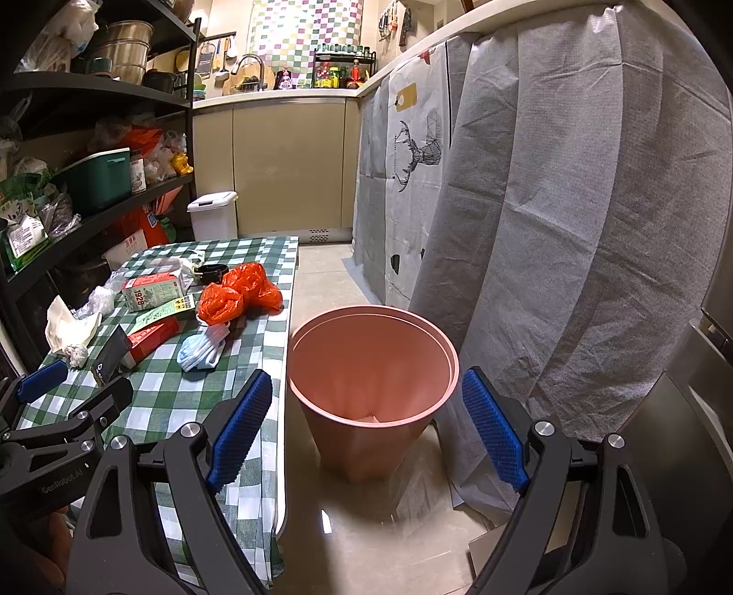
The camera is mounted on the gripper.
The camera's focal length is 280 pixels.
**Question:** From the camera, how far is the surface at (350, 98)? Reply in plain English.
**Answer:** That's 1095 mm.

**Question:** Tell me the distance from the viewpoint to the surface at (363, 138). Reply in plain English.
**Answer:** The surface at (363, 138) sits about 1076 mm away.

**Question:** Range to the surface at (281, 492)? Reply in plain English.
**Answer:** It's about 183 mm away.

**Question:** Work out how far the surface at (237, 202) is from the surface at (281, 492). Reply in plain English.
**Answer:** Around 1364 mm, point to point.

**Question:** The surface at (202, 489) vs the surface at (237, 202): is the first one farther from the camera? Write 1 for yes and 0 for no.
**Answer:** 0

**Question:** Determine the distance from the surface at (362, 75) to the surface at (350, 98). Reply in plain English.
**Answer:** approx 498 mm

